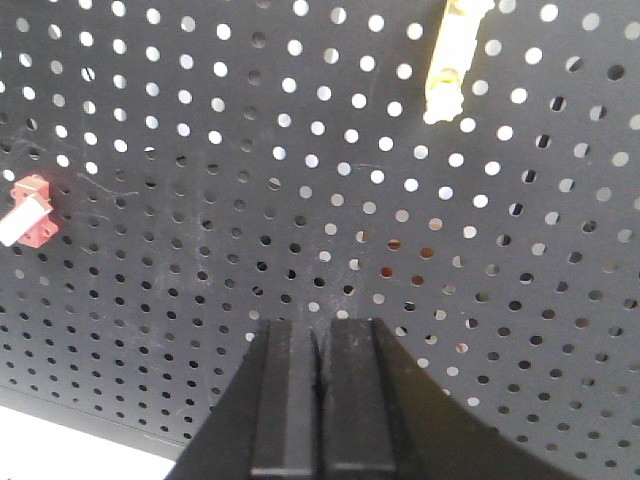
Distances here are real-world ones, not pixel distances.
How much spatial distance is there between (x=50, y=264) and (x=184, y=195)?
10.2cm

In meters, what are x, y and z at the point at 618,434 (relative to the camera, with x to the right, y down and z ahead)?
(0.160, 0.113, 0.270)

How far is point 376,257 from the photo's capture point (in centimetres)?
25.0

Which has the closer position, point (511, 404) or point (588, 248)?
point (588, 248)

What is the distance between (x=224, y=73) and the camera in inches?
8.90

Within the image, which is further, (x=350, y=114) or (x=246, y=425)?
(x=350, y=114)

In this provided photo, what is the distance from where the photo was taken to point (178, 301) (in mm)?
288

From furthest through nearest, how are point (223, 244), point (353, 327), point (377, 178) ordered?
point (223, 244)
point (377, 178)
point (353, 327)

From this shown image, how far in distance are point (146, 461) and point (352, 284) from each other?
8.04 inches

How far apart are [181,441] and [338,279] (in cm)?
17.2

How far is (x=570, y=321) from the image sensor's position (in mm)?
245

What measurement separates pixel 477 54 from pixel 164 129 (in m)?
0.15

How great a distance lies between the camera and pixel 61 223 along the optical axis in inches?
11.04

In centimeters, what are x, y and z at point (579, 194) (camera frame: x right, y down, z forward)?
(11.1, -1.3, 21.6)

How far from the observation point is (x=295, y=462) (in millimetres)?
70

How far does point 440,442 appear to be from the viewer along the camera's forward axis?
0.07 m

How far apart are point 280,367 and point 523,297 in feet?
0.61

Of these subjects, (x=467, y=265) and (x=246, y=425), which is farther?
(x=467, y=265)

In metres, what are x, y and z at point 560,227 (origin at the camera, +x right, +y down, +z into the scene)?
(0.107, 0.001, 0.224)

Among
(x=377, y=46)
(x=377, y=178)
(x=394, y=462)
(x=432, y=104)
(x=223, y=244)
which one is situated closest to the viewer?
(x=394, y=462)

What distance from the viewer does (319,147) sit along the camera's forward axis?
0.761 feet

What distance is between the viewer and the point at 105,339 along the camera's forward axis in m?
0.31

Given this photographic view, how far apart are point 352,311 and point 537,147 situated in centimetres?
12.2
